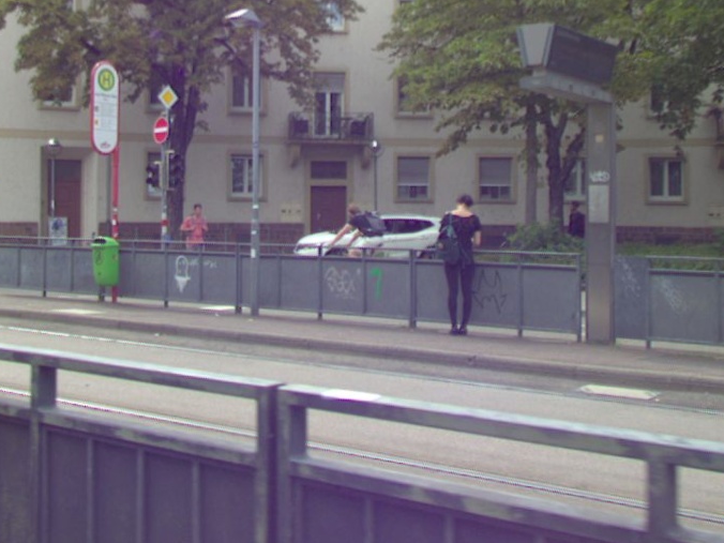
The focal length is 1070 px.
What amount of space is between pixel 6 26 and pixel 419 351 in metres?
28.0

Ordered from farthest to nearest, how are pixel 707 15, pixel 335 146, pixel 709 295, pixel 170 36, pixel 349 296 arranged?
pixel 335 146
pixel 170 36
pixel 707 15
pixel 349 296
pixel 709 295

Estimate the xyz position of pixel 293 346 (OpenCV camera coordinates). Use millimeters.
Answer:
(-755, 774, 11628)

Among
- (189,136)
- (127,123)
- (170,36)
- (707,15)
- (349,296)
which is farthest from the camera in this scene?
(127,123)

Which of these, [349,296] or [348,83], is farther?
[348,83]

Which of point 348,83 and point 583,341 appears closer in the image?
point 583,341

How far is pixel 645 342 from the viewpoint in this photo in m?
11.8

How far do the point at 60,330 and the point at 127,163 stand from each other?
23970 mm

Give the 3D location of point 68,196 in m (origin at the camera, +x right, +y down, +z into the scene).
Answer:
(-10.28, -2.54, 36.37)

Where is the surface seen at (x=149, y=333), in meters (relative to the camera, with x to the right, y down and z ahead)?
(-2.59, 0.72, 12.83)

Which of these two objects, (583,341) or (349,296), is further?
(349,296)

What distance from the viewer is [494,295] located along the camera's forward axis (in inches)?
498

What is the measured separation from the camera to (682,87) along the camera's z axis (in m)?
23.7

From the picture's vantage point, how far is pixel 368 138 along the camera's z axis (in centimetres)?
3813

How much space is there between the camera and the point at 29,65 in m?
29.9

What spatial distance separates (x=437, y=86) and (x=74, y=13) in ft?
40.9

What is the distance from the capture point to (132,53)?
29.2m

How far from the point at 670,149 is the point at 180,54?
59.0 feet

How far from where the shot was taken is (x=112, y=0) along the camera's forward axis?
29.2 metres

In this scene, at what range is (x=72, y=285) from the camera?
55.3ft

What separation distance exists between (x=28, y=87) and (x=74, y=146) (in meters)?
2.51

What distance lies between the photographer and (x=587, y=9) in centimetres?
2261

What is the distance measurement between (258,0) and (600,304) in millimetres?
24054
